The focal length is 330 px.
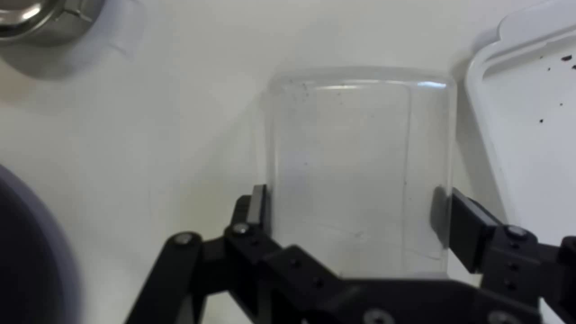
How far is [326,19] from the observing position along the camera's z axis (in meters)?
0.20

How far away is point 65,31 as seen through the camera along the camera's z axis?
201 millimetres

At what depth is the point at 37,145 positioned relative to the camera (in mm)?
228

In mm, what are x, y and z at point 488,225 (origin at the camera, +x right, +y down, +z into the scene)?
(76, 24, 126)

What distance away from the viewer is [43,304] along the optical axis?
0.743ft

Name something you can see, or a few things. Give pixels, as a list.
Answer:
- clear bowl (360, 162)

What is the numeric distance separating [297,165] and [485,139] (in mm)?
108

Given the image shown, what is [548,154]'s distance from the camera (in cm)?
18.8

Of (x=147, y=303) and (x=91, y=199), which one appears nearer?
(x=147, y=303)

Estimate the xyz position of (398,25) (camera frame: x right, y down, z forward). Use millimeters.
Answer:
(63, -80, 192)

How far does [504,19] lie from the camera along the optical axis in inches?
7.04

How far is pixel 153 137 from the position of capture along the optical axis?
0.715 feet

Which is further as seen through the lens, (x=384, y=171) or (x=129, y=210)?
(x=129, y=210)

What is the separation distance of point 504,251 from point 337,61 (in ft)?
0.45

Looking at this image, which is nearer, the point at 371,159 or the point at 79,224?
the point at 371,159

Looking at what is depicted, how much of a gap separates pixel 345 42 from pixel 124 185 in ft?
0.57

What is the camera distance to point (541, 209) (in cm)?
19.3

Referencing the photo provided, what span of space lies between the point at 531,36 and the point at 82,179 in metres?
0.29
